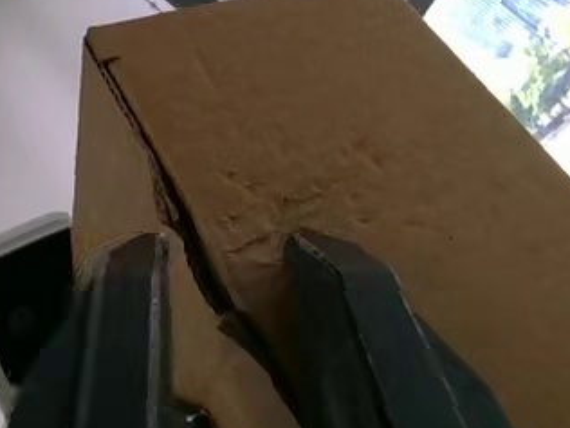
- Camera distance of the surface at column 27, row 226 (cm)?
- Somewhere near 22.3 cm.
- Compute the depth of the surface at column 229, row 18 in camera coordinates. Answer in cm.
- Depth: 13.3 cm.
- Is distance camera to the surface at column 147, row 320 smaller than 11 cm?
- yes
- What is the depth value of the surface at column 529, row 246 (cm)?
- 12.2 cm from the camera.
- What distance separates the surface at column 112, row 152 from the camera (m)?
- Looks like 0.120 m.
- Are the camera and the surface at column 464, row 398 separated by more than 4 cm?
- yes
